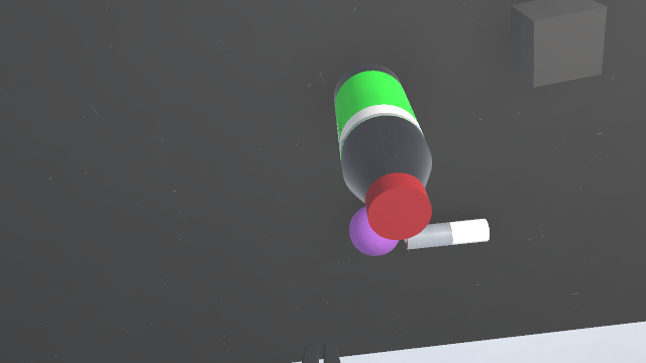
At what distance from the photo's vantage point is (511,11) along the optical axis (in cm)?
33.8

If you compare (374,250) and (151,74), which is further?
(374,250)

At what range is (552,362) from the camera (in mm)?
1611

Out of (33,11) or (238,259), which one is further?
(238,259)

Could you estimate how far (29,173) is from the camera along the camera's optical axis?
39.3cm

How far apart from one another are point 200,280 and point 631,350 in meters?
1.608

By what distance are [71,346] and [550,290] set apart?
44.5 cm

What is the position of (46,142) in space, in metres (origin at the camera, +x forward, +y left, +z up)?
(0.380, 0.201, 0.028)

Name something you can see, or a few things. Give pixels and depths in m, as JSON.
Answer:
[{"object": "cube", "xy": [557, 39], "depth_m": 0.308}, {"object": "ball", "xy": [368, 236], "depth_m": 0.385}, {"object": "battery", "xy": [450, 234], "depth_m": 0.412}, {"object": "bottle", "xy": [383, 151], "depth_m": 0.259}]

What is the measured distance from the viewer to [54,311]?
1.527ft

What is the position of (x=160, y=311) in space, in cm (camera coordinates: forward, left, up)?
(46.9, 14.6, -11.7)

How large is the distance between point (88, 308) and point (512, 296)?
14.98 inches

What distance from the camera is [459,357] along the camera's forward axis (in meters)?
1.589

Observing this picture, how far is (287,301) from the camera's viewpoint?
467 mm

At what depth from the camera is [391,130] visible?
0.267 m

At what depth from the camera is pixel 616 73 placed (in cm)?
36.4

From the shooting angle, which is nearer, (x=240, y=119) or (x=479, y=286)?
(x=240, y=119)

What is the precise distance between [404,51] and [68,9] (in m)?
0.219
